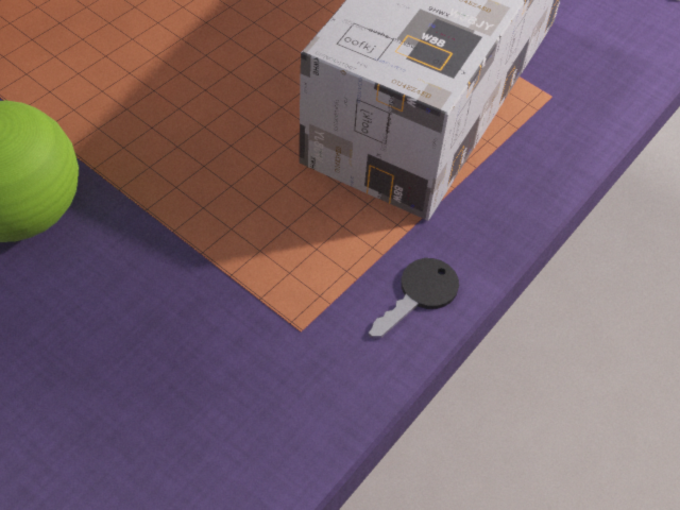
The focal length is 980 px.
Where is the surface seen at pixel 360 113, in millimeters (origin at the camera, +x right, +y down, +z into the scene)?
(10, -65, 449)

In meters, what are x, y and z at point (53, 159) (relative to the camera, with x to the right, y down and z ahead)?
(-0.125, -0.042, 0.435)

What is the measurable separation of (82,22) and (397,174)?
21.3 centimetres

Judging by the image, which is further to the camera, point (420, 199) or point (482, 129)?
point (482, 129)

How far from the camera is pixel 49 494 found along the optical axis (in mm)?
394

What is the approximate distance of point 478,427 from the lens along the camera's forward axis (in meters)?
1.122

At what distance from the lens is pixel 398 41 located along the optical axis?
1.465 feet

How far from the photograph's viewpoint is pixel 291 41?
55.4 centimetres

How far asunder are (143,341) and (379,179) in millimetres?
136

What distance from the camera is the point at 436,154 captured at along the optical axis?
0.444 metres

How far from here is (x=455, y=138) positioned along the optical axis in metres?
0.456

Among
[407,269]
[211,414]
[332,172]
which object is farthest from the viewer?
[332,172]

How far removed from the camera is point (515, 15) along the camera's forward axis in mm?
463

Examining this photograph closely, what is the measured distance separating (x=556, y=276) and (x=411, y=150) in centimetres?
84.3

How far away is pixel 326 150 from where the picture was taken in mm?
481

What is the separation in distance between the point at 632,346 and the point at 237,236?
840 millimetres

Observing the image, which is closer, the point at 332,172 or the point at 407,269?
the point at 407,269

